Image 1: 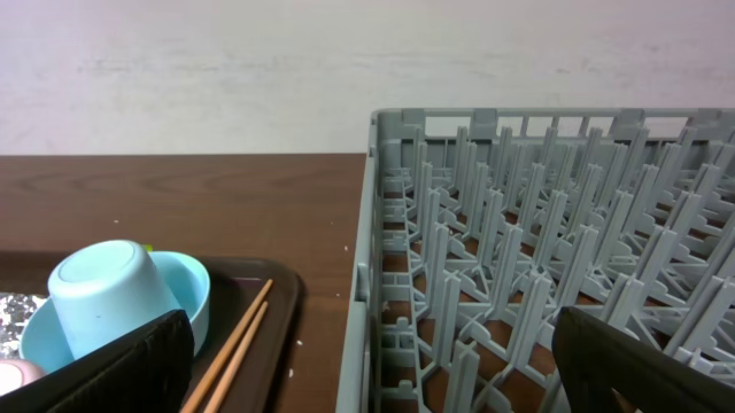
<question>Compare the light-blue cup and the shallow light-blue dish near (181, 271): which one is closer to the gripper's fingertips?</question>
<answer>light-blue cup</answer>
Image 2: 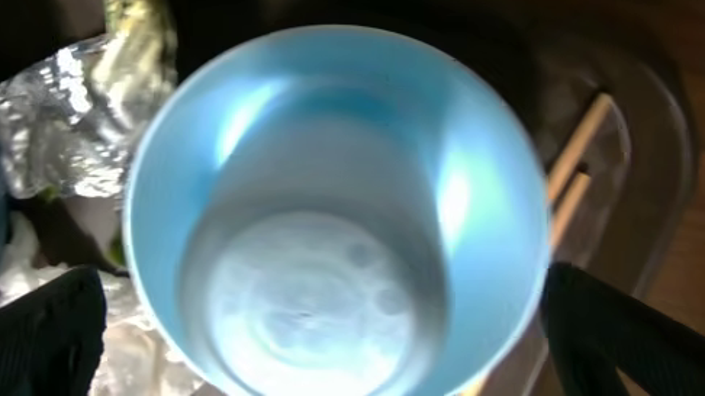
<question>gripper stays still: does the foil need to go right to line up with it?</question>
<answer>Yep.</answer>
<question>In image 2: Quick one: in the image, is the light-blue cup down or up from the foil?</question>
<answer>down</answer>
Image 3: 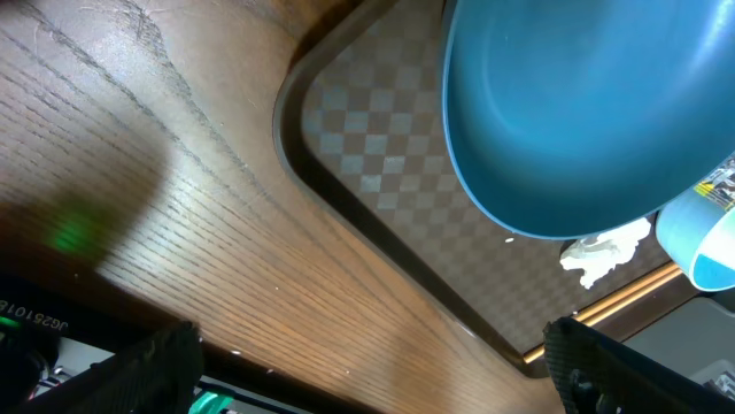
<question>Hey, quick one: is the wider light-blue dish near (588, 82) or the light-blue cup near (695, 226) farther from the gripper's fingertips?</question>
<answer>light-blue cup</answer>
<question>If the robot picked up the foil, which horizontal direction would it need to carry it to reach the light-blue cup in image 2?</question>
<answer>right</answer>
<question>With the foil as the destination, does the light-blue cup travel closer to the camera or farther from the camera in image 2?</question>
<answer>farther</answer>
